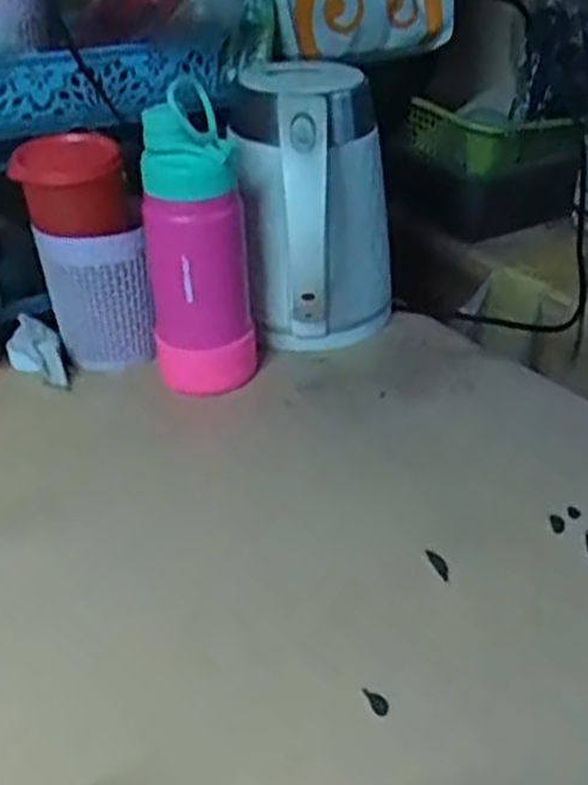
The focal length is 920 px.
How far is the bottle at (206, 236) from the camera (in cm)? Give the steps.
Opposite edges: (180, 77), (210, 395)
Actual size: about 23.9 cm
Size in the image = sqrt((210 - 180)^2 + (395 - 77)^2) = 319 px
Depth = focal length * actual size / size in the image = 920 * 23.9 / 319 = 68.9 cm
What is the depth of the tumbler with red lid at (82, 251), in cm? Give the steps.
Opposite edges: (54, 135), (130, 366)
Actual size: about 19.0 cm
Size in the image = sqrt((130 - 54)^2 + (366 - 135)^2) = 243 px
Depth = focal length * actual size / size in the image = 920 * 19.0 / 243 = 71.9 cm
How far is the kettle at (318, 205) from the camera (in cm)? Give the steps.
Opposite edges: (292, 60), (334, 348)
Actual size: about 23.6 cm
Size in the image = sqrt((334 - 292)^2 + (348 - 60)^2) = 291 px
Depth = focal length * actual size / size in the image = 920 * 23.6 / 291 = 74.6 cm
